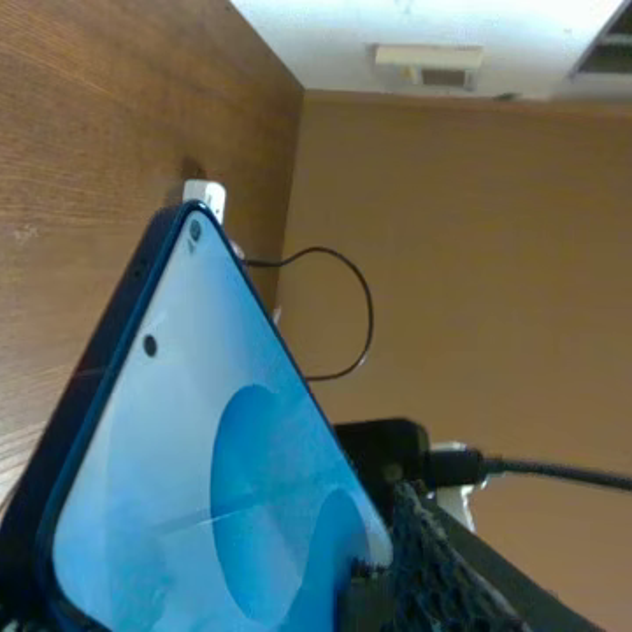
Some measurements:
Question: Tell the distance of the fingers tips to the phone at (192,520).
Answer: 9 mm

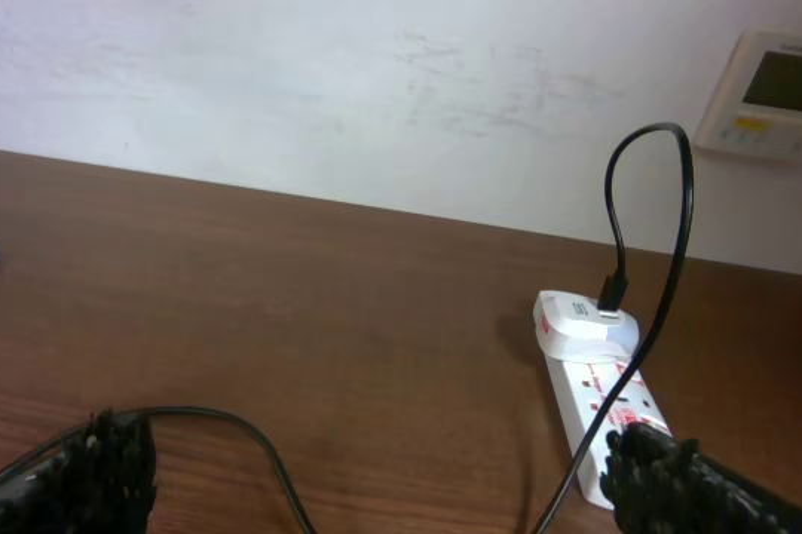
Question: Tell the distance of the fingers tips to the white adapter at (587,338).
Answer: 289 mm

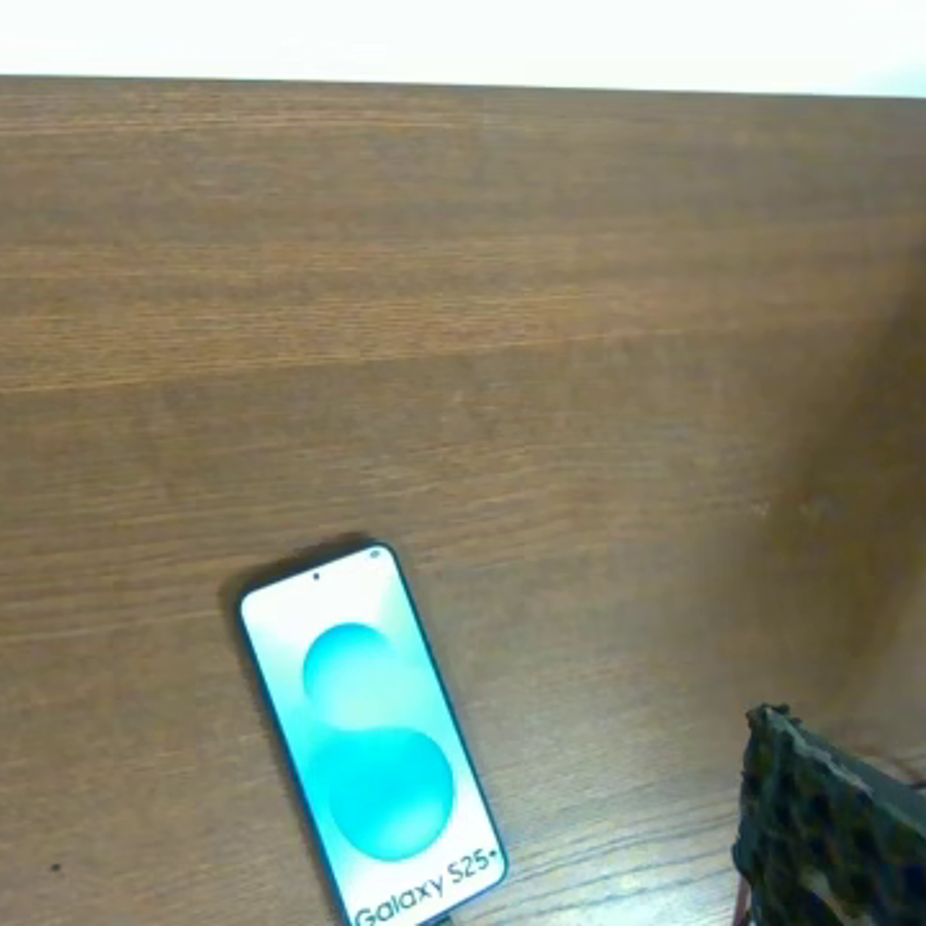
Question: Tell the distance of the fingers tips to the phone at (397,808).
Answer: 283 mm

